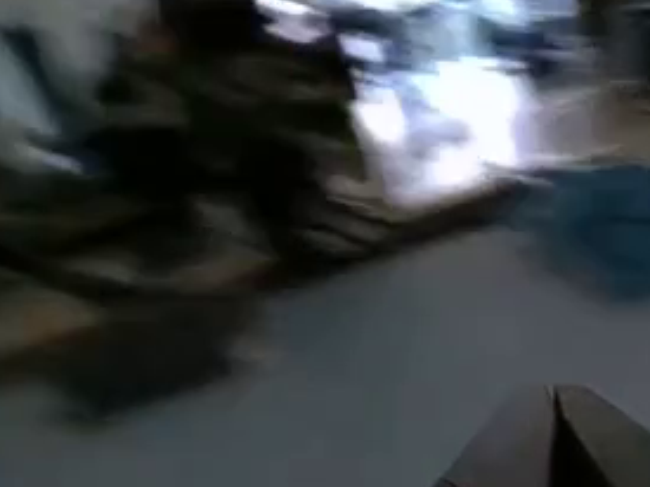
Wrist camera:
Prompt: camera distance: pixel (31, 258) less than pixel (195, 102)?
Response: no

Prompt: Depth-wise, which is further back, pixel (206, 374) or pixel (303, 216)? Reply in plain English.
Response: Pixel (303, 216), I'd say.

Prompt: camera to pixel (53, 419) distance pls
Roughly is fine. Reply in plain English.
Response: The depth is 23 inches.

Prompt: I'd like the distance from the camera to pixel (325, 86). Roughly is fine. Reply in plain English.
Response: About 23 inches from the camera.

